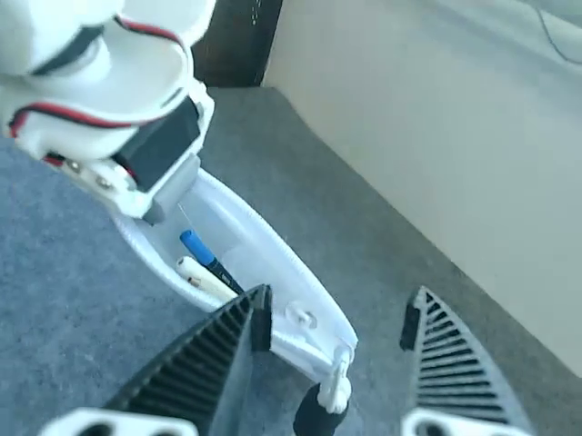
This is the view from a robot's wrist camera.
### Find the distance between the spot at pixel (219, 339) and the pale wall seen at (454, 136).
0.409 meters

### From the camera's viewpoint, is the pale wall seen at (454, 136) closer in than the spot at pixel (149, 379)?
No

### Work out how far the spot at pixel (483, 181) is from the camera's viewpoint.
0.436 meters

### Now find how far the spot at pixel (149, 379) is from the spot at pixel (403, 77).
0.462 meters

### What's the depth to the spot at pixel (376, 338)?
0.377 meters

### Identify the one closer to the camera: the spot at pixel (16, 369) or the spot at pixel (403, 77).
The spot at pixel (16, 369)

